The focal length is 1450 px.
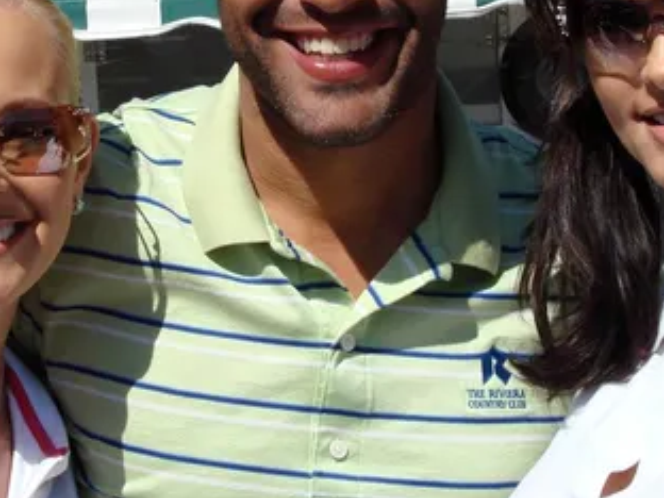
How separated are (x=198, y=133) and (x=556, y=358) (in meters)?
0.70

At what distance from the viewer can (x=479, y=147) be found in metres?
2.49

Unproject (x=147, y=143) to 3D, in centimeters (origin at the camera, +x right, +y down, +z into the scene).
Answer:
(-31, -18, 248)

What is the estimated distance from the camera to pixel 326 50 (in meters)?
2.20

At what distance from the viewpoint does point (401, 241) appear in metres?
2.36

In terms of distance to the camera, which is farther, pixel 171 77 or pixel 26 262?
pixel 171 77

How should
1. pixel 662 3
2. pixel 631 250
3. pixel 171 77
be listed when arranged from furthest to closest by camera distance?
pixel 171 77 > pixel 631 250 > pixel 662 3

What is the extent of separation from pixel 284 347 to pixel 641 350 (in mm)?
539

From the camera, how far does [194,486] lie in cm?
224

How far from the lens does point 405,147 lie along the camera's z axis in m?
2.39

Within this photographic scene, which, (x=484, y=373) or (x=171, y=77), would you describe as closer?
(x=484, y=373)

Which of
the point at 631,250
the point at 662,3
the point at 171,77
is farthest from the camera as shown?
the point at 171,77

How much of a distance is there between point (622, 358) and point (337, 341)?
43 centimetres

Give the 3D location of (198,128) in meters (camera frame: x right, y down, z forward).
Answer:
(-0.22, -0.20, 2.44)

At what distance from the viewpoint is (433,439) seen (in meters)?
2.23

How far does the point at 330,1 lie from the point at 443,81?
499mm

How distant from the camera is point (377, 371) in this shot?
2.22m

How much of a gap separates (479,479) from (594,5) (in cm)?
74

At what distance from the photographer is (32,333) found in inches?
93.9

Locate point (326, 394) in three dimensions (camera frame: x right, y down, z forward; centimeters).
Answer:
(-1, 22, 221)

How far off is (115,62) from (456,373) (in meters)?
3.61

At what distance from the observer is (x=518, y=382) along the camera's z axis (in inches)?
89.6
